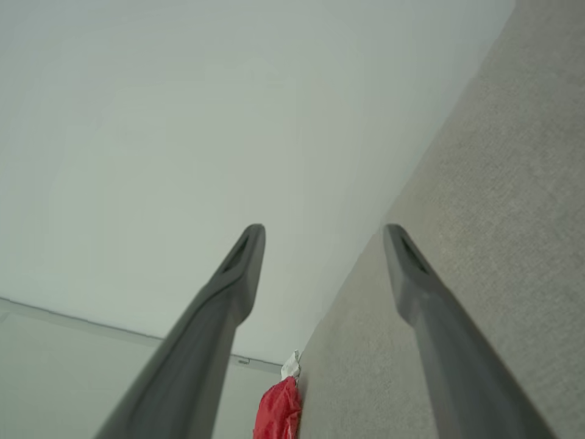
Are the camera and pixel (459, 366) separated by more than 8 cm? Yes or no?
No
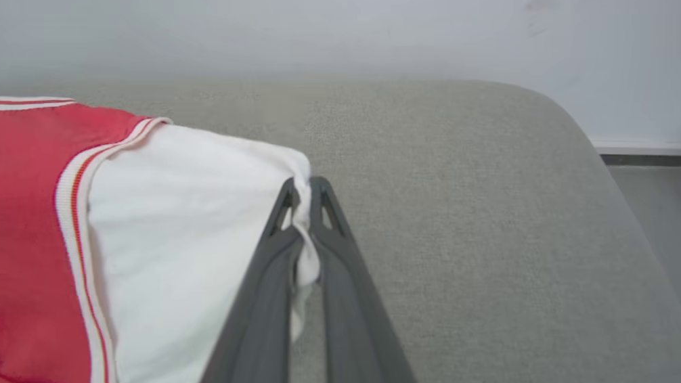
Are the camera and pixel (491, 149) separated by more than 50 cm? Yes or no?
No
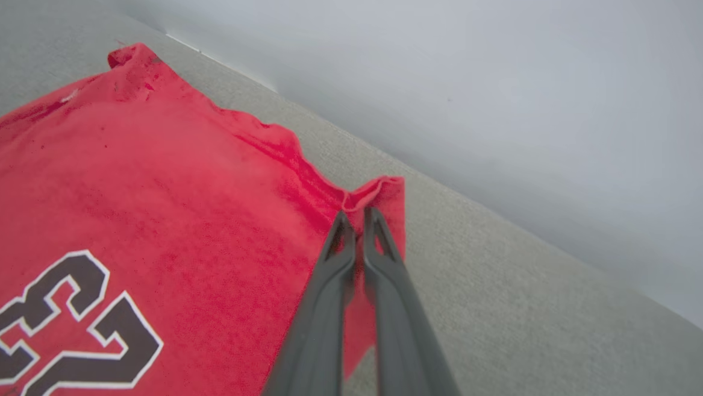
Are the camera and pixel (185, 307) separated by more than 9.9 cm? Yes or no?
Yes
